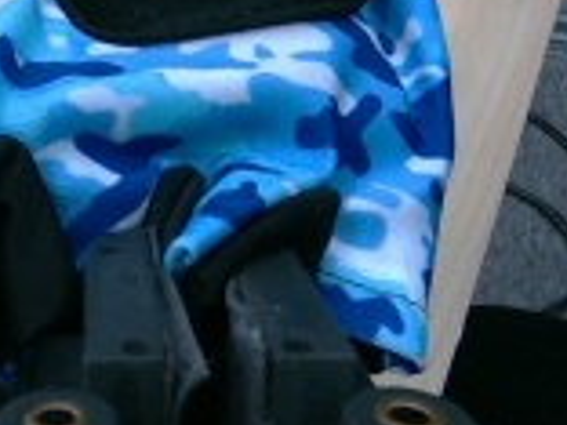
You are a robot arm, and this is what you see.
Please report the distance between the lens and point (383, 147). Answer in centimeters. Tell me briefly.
Measured from the camera, point (383, 147) is 9.4 centimeters away.
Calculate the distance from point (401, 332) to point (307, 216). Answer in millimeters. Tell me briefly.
Between point (401, 332) and point (307, 216), the distance is 16 millimeters.
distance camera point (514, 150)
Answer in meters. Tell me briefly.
Relative to the camera, point (514, 150) sits at a depth of 0.234 meters.
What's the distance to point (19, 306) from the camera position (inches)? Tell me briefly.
The distance from the camera to point (19, 306) is 3.3 inches.
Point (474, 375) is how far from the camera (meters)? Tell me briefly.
Point (474, 375) sits 0.374 meters from the camera.
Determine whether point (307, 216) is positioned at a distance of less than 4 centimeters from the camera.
No.
